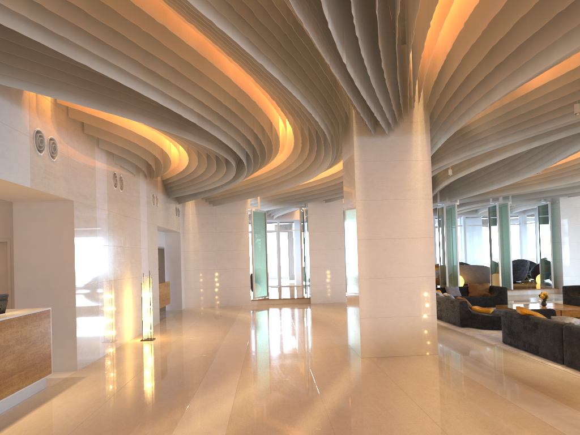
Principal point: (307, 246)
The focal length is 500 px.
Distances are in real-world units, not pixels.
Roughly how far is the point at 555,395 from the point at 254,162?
823 centimetres

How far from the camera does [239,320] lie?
1340 centimetres

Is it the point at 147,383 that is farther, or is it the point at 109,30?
the point at 147,383

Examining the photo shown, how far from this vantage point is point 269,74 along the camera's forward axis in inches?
213

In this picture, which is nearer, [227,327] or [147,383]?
[147,383]

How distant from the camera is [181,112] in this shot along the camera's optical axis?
6.47 m

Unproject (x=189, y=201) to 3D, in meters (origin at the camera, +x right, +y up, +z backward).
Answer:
(-3.72, 1.42, -15.84)

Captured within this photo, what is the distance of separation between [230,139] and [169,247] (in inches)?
365

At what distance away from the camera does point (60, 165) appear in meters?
7.23

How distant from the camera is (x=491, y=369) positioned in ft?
22.6

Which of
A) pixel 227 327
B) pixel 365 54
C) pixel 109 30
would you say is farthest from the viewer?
pixel 227 327

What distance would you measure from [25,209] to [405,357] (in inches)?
247

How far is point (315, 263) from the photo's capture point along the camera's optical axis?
17550 millimetres

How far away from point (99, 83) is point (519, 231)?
24289 millimetres

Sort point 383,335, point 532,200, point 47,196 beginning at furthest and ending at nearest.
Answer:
point 532,200 → point 383,335 → point 47,196

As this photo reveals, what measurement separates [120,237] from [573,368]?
27.0 ft

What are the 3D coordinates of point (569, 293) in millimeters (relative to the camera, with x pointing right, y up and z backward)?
(7305, -1299, -13999)

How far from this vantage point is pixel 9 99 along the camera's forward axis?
5.85 m

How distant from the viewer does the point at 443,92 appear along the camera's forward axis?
730 cm

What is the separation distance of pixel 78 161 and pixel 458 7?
5958 millimetres

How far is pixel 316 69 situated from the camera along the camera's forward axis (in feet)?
19.9

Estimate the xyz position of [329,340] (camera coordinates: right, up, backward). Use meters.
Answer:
(0.43, -1.82, -9.76)

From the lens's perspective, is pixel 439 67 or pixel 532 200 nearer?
pixel 439 67
